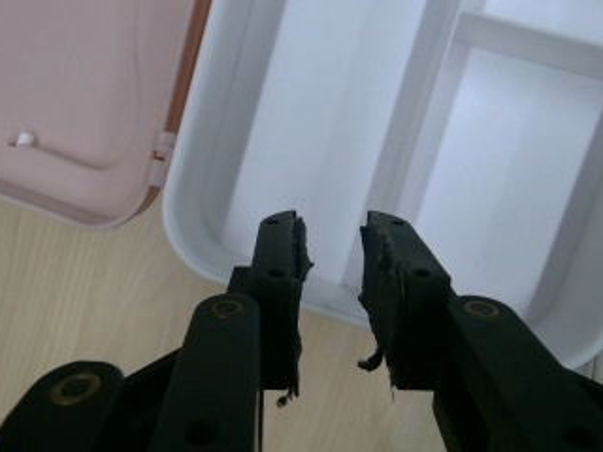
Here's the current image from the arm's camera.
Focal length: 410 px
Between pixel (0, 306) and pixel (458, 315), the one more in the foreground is pixel (458, 315).
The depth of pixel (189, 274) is 0.280 metres.
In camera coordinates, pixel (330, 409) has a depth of 0.281 metres.
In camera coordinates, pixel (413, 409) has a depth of 0.276 metres.
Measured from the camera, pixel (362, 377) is 0.277 metres away.
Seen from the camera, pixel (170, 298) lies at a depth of 0.283 metres.
